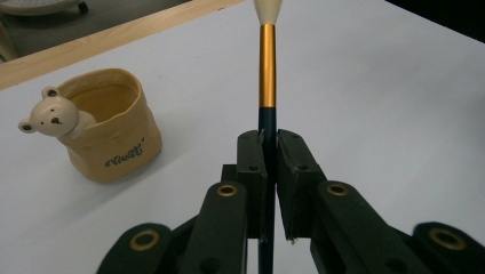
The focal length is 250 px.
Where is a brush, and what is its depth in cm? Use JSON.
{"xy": [265, 69], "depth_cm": 9.0}
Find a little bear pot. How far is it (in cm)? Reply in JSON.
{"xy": [106, 128], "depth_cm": 19.1}
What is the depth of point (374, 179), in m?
0.249
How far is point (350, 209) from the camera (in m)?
0.061
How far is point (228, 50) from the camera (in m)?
0.368
